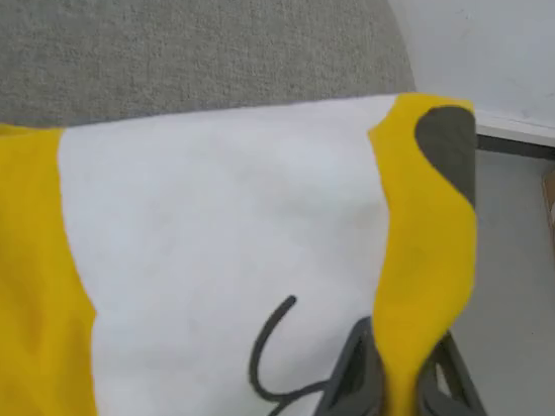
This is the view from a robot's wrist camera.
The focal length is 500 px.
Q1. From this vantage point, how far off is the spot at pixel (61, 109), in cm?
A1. 20.0 cm

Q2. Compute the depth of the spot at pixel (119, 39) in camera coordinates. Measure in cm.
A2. 22.0 cm

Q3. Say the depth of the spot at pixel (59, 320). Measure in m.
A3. 0.173 m

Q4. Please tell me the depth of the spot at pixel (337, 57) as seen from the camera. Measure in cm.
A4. 26.0 cm

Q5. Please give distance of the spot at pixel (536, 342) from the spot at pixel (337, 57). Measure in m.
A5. 0.427 m

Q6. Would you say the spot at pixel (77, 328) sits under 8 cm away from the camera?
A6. No

